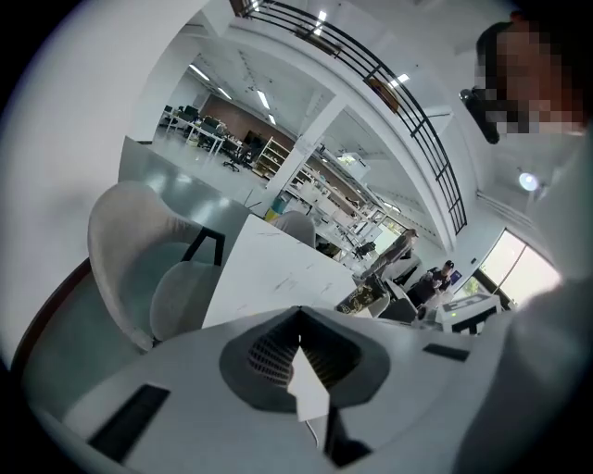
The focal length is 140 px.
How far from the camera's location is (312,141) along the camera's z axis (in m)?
1.850

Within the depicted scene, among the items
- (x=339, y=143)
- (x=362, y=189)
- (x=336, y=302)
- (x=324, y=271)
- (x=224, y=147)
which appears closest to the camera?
(x=336, y=302)

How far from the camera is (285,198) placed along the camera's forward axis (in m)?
2.138

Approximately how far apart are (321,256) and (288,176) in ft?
5.592

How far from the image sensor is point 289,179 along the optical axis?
2139 mm

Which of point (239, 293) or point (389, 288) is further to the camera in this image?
point (389, 288)

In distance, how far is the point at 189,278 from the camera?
50.2cm

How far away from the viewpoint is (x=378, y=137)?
1827mm

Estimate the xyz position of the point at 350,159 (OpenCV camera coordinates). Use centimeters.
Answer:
(96.0, -139.5, 221.8)

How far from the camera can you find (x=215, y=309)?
0.779ft

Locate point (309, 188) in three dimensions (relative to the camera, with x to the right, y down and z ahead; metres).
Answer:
(0.208, -0.846, 2.313)

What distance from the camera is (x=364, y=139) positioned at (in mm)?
2530

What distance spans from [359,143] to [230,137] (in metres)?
5.022

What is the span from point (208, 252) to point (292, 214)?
610mm

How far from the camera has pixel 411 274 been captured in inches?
142.04

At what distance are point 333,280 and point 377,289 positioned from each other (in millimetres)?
273

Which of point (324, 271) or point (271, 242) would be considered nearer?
point (271, 242)
